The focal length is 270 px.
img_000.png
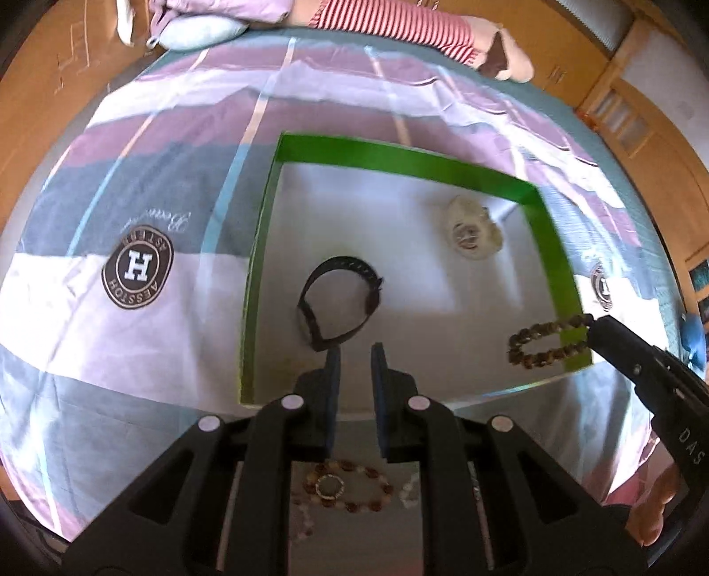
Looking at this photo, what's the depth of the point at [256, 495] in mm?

42 millimeters

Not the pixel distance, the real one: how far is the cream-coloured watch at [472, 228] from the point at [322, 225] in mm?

143 millimeters

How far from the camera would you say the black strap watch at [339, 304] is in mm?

220 millimeters

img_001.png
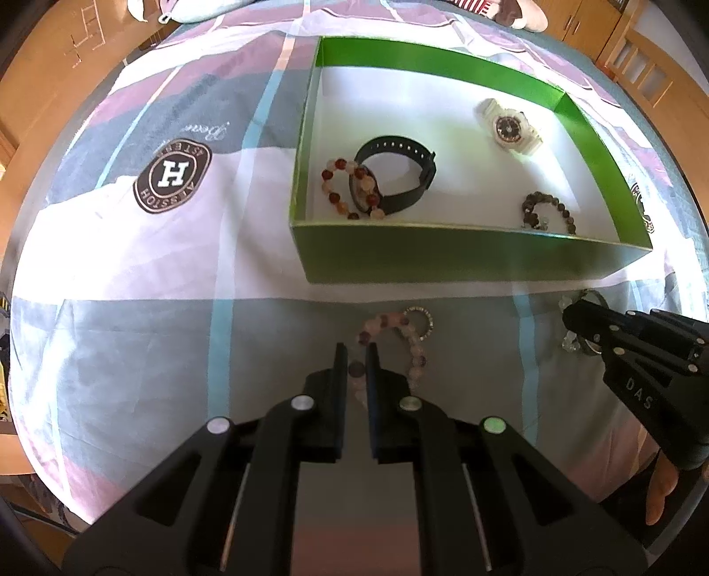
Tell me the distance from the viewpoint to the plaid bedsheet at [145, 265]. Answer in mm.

164 millimeters

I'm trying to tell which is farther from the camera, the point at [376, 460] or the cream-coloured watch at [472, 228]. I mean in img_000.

the cream-coloured watch at [472, 228]

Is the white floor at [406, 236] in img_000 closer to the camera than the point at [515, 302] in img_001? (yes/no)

no

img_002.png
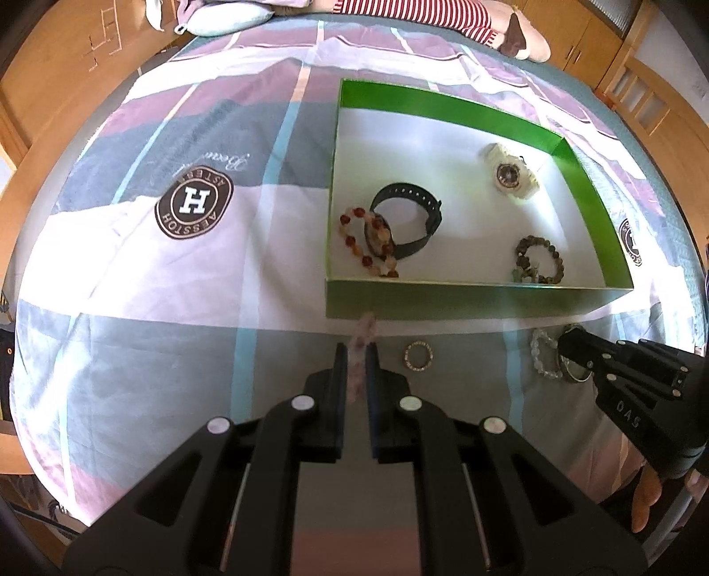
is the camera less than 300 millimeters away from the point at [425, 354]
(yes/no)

yes

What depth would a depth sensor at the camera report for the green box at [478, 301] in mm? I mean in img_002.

159 millimeters

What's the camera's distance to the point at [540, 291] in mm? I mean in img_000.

244 millimeters

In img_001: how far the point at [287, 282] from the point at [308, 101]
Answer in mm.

110 millimeters

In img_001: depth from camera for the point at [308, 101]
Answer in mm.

127 millimeters

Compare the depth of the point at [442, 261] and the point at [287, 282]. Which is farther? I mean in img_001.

the point at [287, 282]

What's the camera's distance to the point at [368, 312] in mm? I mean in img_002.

174 millimeters

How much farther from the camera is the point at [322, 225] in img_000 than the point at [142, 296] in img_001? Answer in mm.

91 millimeters

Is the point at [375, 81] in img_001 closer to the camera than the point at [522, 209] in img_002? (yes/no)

yes

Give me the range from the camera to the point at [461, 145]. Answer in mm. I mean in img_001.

218 millimeters

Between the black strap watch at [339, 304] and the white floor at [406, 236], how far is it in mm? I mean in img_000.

98 millimeters

